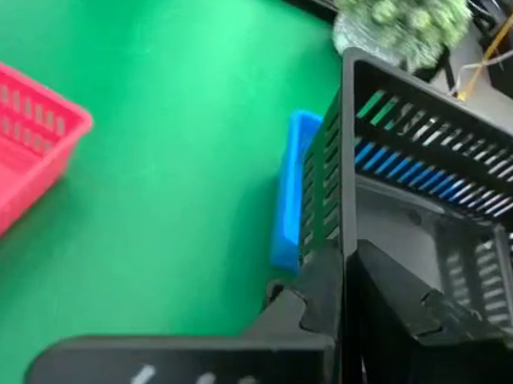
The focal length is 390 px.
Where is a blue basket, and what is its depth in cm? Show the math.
Pixel: (305, 121)
Opposite edges: (281, 267), (306, 111)
Apparent span = √((306 − 281)² + (267 − 111)²) = 158 px
Actual span ≈ 11.5 cm
Depth = focal length × actual span ÷ apparent span = 390 × 11.5 ÷ 158 = 28.4 cm
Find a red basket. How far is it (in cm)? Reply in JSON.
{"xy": [3, 129], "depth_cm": 24.7}
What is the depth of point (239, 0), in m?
0.445
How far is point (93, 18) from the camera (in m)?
0.337
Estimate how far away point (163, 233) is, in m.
0.265
